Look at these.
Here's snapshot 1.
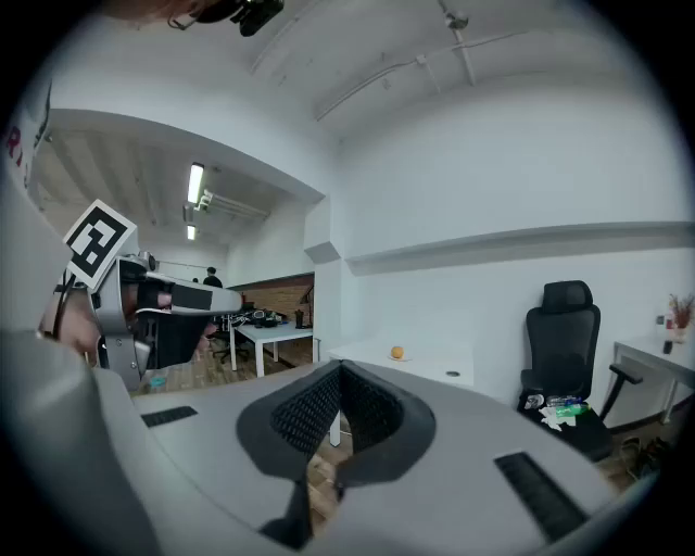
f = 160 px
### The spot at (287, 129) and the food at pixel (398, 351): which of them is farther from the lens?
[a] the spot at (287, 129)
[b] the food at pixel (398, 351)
a

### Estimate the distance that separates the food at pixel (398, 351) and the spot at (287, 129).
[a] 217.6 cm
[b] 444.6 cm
a

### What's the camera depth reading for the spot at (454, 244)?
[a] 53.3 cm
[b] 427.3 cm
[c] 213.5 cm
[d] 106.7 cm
d

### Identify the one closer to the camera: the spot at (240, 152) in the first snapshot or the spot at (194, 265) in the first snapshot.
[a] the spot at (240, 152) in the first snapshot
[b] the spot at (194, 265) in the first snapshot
a

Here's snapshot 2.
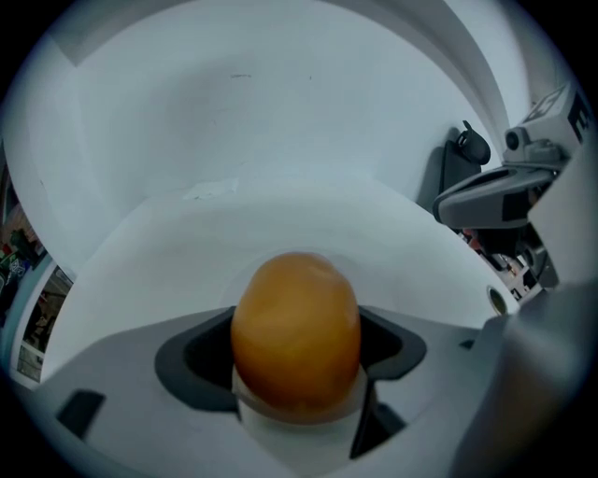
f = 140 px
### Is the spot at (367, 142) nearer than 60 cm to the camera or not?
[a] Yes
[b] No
a

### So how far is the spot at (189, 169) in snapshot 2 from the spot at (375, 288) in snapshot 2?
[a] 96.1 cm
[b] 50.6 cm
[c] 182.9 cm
b

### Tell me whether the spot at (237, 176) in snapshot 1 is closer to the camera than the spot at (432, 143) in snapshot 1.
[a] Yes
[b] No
b

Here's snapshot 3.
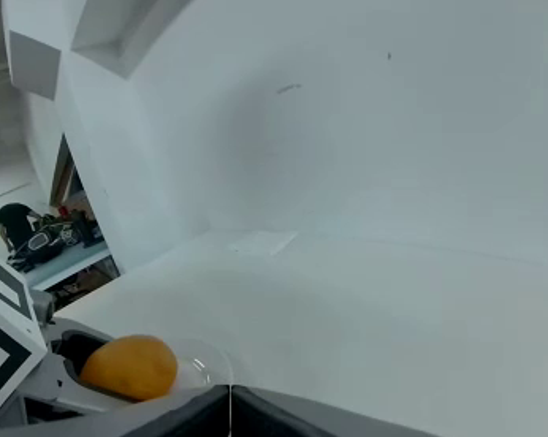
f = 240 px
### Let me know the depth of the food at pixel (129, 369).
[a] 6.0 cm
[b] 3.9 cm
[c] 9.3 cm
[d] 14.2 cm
d

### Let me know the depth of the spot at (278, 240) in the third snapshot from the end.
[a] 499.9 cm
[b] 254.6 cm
b

